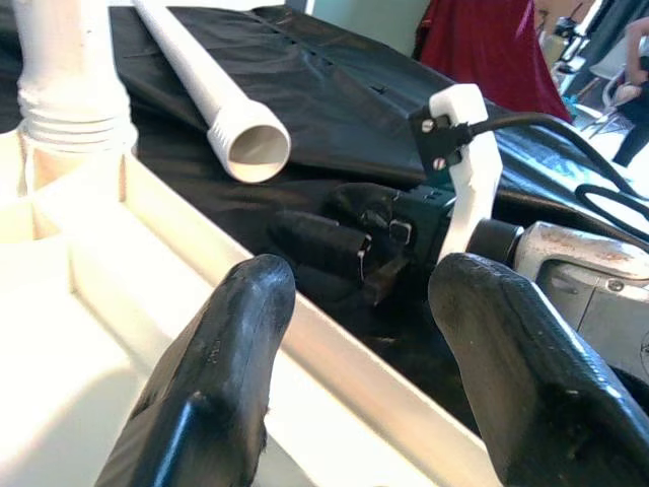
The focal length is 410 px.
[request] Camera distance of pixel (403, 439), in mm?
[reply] 152 millimetres
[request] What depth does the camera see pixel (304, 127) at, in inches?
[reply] 13.3 inches
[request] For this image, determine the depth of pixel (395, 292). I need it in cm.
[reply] 21.9 centimetres
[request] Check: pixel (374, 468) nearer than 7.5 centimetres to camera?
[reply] no
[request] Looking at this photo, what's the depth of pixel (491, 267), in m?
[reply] 0.085 metres
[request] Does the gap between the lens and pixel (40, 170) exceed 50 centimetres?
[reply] no
